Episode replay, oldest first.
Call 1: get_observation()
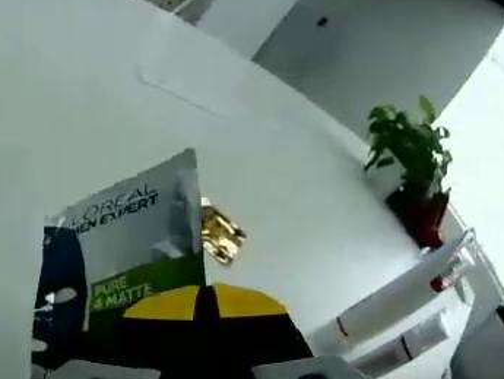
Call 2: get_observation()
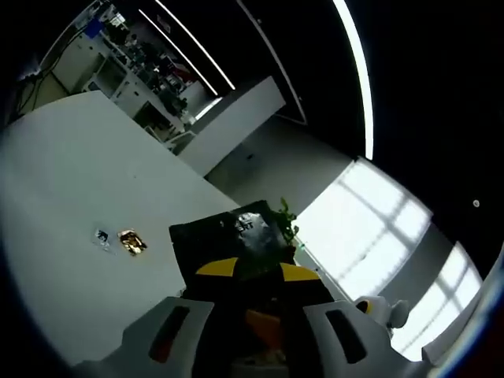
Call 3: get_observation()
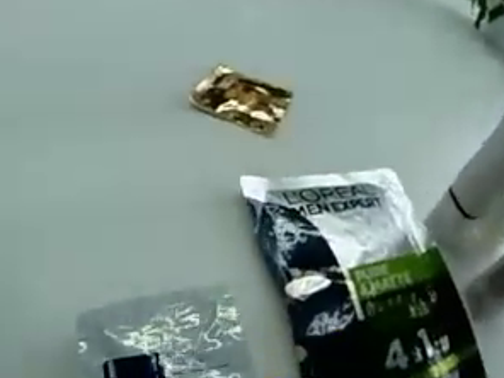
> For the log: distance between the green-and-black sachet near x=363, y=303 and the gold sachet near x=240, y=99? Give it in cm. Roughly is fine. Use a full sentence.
A string stretched from the green-and-black sachet near x=363, y=303 to the gold sachet near x=240, y=99 would measure 16 centimetres.
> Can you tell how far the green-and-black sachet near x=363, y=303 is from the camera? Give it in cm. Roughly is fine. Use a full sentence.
The green-and-black sachet near x=363, y=303 is at a depth of 17 centimetres.
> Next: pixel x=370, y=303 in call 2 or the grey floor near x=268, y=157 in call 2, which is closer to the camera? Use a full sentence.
Of the two, pixel x=370, y=303 in call 2 and the grey floor near x=268, y=157 in call 2, the one nearest the camera is pixel x=370, y=303 in call 2.
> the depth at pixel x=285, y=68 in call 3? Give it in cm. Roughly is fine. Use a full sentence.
Measured from the camera, pixel x=285, y=68 in call 3 is 30 centimetres away.
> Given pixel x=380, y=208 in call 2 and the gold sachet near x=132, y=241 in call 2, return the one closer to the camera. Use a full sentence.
Measured from the camera, the closer of pixel x=380, y=208 in call 2 and the gold sachet near x=132, y=241 in call 2 is the gold sachet near x=132, y=241 in call 2.
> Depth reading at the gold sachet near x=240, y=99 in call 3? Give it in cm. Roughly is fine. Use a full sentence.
By my estimate, the gold sachet near x=240, y=99 in call 3 is 26 centimetres from the camera.
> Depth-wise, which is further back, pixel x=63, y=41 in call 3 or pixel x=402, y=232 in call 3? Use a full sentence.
Of pixel x=63, y=41 in call 3 and pixel x=402, y=232 in call 3, the more remote from the camera is pixel x=63, y=41 in call 3.
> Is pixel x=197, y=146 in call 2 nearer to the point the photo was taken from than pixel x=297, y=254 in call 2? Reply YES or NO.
NO
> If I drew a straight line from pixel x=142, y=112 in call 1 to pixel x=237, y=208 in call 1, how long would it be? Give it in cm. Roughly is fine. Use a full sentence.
In the real scene, pixel x=142, y=112 in call 1 and pixel x=237, y=208 in call 1 are separated by 17 centimetres, point to point.
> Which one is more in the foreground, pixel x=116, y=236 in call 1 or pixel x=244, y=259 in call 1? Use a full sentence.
For pixel x=116, y=236 in call 1 versus pixel x=244, y=259 in call 1, closer to the camera is pixel x=116, y=236 in call 1.
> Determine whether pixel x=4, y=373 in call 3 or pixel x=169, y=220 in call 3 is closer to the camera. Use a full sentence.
Measured from the camera, the closer of pixel x=4, y=373 in call 3 and pixel x=169, y=220 in call 3 is pixel x=4, y=373 in call 3.
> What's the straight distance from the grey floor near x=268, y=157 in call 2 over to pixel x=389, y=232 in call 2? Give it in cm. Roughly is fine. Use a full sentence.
A string stretched from the grey floor near x=268, y=157 in call 2 to pixel x=389, y=232 in call 2 would measure 268 centimetres.
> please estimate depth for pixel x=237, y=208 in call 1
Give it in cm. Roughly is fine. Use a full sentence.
The estimated depth of pixel x=237, y=208 in call 1 from the camera is 37 centimetres.
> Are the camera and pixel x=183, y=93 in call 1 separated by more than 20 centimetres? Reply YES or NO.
YES
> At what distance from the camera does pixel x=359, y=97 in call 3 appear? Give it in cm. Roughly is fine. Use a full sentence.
The camera's distance to pixel x=359, y=97 in call 3 comes out to 30 centimetres.
